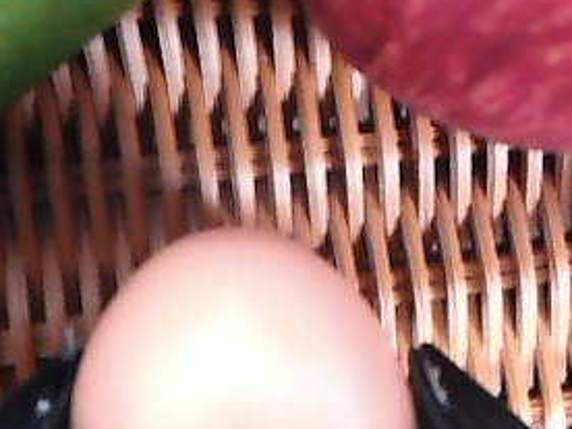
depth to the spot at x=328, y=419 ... 0.101 m.
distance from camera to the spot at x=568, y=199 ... 0.140 m.
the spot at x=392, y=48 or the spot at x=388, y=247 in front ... The spot at x=392, y=48.
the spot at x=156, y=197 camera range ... 0.135 m.
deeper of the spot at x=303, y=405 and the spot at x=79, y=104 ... The spot at x=79, y=104.
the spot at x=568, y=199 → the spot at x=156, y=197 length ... 0.060 m.
